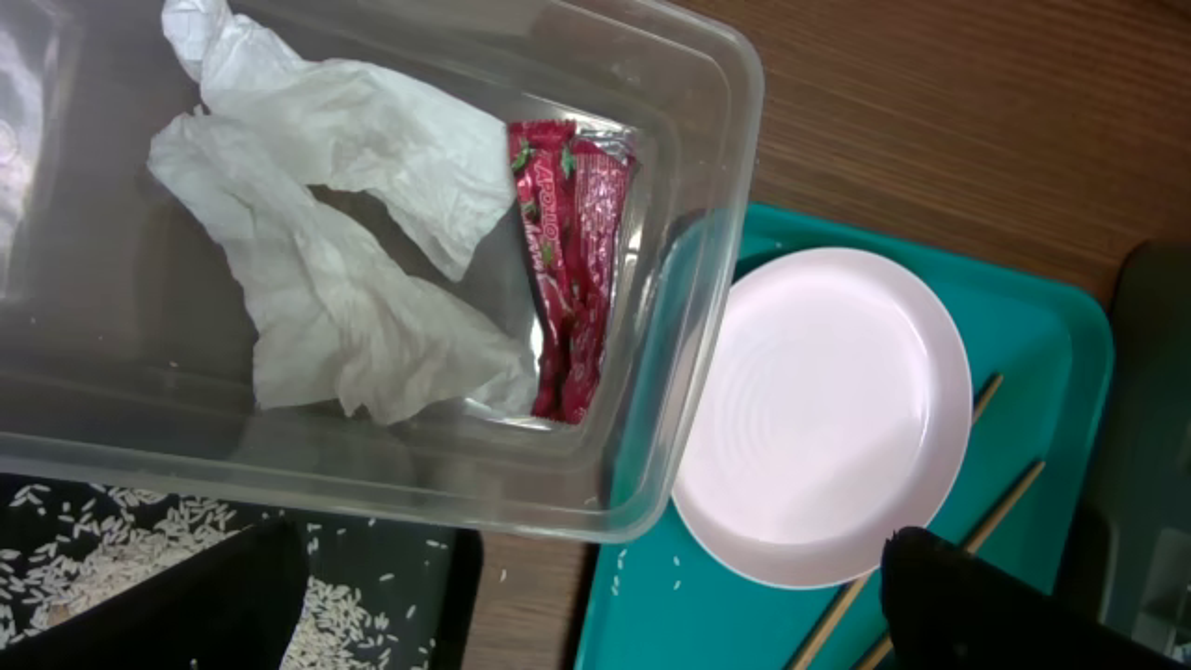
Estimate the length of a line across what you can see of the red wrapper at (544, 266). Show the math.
Real size: about 13.5 cm
Endpoints: (541, 121), (549, 417)
Apparent size = sqrt((549 - 541)^2 + (417 - 121)^2) = 296 px
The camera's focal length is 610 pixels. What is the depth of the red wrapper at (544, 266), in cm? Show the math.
Distance = focal length * real size / apparent size = 610 * 13.5 / 296 = 27.8 cm
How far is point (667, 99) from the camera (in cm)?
26.1
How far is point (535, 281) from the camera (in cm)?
27.9
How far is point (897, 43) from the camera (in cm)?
33.5
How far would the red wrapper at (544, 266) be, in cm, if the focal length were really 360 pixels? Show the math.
Distance = focal length * real size / apparent size = 360 * 13.5 / 296 = 16.4 cm
